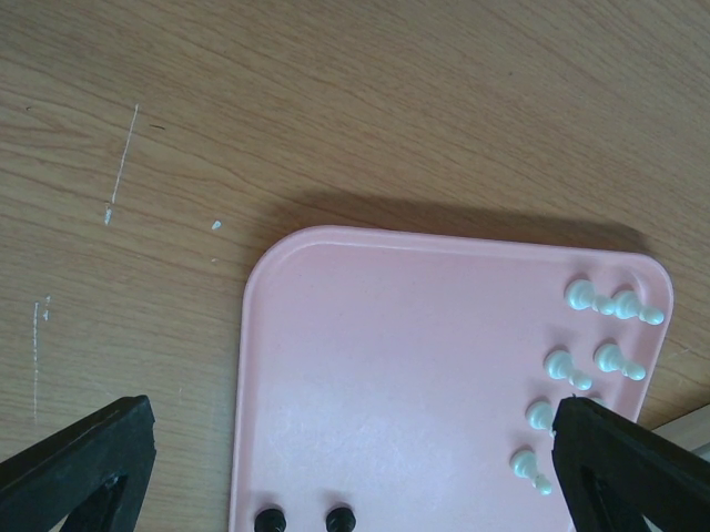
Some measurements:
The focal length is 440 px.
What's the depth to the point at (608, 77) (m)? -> 0.198 m
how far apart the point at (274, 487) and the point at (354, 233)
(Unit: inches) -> 5.3 in
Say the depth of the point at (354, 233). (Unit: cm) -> 17.9 cm
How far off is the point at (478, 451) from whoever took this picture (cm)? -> 23.9 cm
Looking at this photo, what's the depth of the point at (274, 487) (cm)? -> 21.4 cm
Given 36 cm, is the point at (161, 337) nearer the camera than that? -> yes
